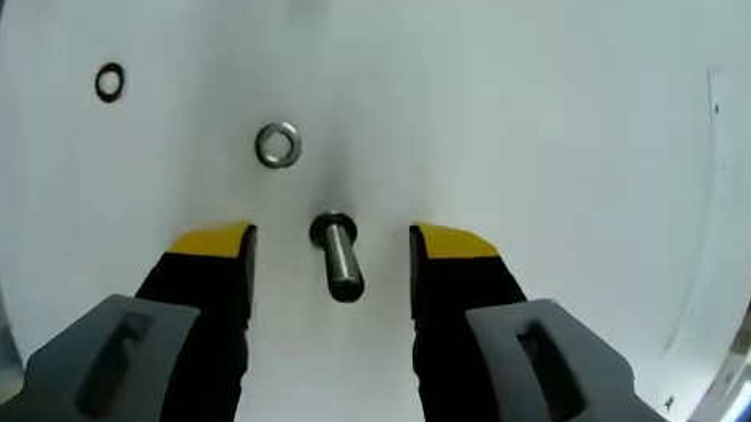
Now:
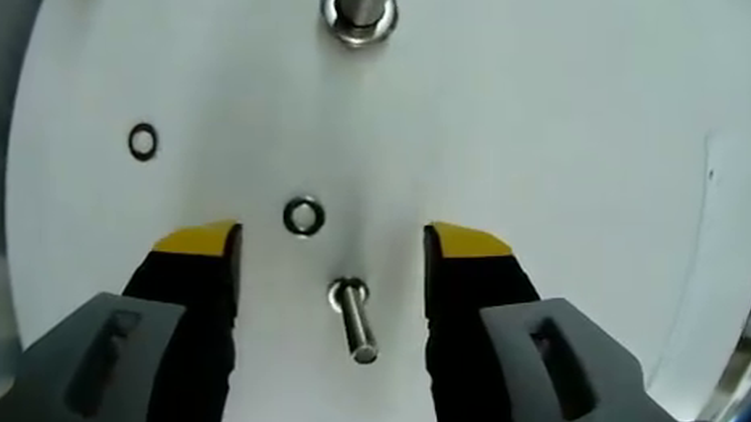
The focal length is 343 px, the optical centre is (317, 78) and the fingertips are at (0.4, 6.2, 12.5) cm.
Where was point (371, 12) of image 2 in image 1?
out of view
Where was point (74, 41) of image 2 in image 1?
out of view
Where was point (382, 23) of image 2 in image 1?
out of view
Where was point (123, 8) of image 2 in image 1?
out of view
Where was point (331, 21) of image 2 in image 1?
out of view
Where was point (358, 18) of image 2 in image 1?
out of view
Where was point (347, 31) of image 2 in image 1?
out of view
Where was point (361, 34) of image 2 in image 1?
out of view
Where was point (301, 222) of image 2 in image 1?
[274, 153]
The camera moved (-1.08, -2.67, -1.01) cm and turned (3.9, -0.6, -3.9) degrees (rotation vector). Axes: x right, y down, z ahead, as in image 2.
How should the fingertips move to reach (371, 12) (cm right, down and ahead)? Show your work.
In image 1: out of view, so can't triangulate
Estimated depth ≈ 14.1 cm
Right of the camera = (x - centre x) × depth / focal length = (371 - 317) × 14.1 / 343 = 2.2 cm
Down from the camera = (y - centre y) × depth / focal length = (12 - 78) × 14.1 / 343 = -2.7 cm
Offset = (right, down, depth) - fingertips = (2.2, -2.7, 14.1) - (0.4, 6.2, 12.5) = (1.8, -8.9, 1.6) cm
Would the fingertips close on that exact spot? no
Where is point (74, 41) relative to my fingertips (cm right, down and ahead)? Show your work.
In image 1: out of view, so can't triangulate
Estimated depth ≈ 16.7 cm
Right of the camera ≈ -14.5 cm
Down from the camera ≈ -2.2 cm
Offset = (right, down, depth) - fingertips = (-14.5, -2.2, 16.7) - (0.4, 6.2, 12.5) = (-14.9, -8.4, 4.2) cm
Would the fingertips close on that exact spot? no
